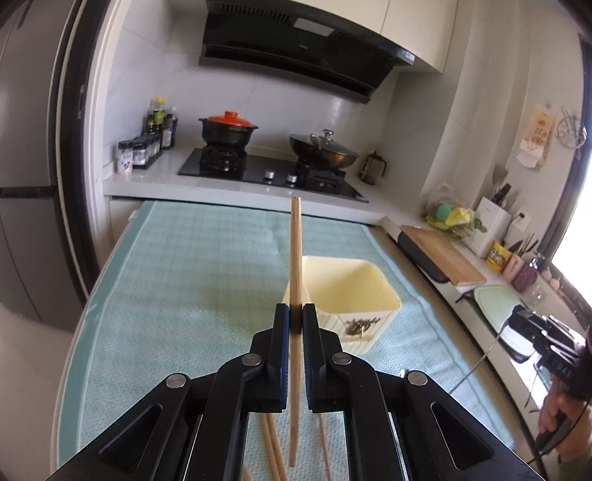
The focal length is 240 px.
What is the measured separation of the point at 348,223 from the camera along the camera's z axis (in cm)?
87.3

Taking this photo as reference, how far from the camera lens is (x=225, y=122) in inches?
32.65

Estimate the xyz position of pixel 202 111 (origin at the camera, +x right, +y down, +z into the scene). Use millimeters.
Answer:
(-461, -651, 1039)

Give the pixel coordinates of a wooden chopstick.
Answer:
[296, 256]

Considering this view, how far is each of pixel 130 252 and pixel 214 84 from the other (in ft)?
3.12

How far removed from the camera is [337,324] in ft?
1.04

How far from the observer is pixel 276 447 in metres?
0.23

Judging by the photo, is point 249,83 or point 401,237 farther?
point 249,83

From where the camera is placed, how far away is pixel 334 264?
0.42 metres

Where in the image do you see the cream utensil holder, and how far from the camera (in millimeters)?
[350,303], 458 millimeters

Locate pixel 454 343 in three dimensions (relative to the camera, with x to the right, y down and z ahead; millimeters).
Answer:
(393, 249, 474)

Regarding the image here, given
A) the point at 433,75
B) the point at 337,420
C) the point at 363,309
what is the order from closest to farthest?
the point at 337,420
the point at 363,309
the point at 433,75

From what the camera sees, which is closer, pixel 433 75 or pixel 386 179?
pixel 433 75

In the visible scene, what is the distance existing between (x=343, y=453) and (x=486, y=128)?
1283 mm

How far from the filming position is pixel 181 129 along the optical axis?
3.457 feet

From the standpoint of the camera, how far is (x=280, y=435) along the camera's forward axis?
248 millimetres

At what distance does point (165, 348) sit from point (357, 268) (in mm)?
360

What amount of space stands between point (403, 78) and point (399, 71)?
5.2cm

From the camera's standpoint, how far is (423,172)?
1.00m
